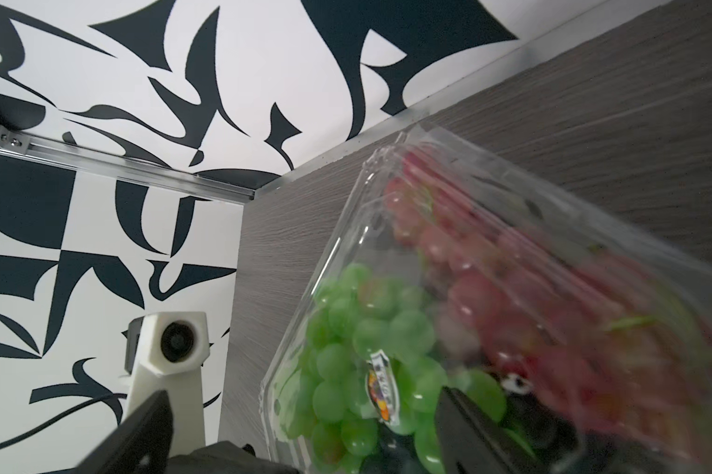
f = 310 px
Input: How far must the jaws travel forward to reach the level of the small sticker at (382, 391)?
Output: Approx. 2.4 cm
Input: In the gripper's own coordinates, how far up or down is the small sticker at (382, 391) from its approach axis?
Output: 2.7 cm down
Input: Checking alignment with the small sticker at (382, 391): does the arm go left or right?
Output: Right
